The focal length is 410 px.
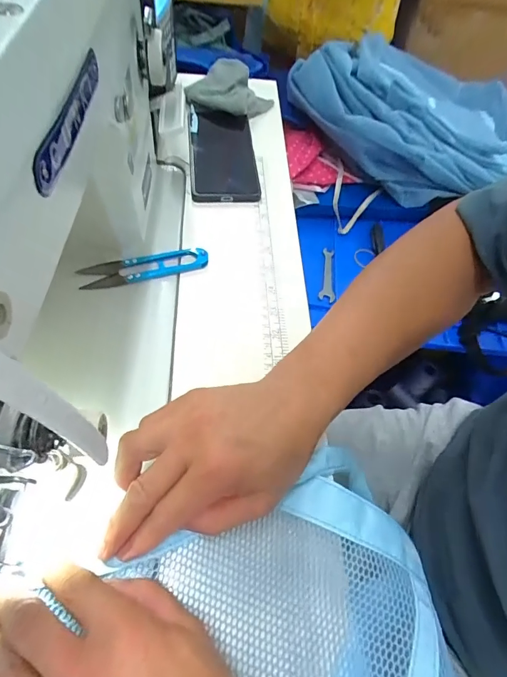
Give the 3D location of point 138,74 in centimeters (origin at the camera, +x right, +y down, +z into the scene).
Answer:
(-10.0, -22.7, 35.3)

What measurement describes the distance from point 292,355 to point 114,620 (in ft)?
0.620

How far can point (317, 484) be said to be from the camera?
27.5 centimetres

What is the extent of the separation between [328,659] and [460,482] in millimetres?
206

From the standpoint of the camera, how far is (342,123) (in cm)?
79.2

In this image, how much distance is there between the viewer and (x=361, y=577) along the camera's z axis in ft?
0.835

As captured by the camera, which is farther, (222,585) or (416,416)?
(416,416)

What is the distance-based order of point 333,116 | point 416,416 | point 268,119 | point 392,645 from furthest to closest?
1. point 333,116
2. point 268,119
3. point 416,416
4. point 392,645

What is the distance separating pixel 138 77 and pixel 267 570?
40.1 cm

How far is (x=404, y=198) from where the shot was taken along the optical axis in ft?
2.784

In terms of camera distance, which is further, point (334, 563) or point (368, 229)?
point (368, 229)

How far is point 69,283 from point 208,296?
15.6cm

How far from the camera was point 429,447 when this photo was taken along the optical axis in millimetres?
442

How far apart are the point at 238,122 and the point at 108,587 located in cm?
51.6

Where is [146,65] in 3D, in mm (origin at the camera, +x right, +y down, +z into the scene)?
(-91, -232, 347)

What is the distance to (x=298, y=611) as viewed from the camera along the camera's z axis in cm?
24.8

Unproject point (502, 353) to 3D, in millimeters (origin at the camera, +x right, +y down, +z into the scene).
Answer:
(430, 27, 706)

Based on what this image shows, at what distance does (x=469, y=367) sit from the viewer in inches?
28.64

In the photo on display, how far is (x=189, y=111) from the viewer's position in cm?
53.1

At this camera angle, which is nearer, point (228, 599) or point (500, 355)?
point (228, 599)

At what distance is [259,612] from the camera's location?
0.247 meters

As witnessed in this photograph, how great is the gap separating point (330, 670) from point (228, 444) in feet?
0.458

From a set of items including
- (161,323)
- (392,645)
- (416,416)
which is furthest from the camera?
(416,416)
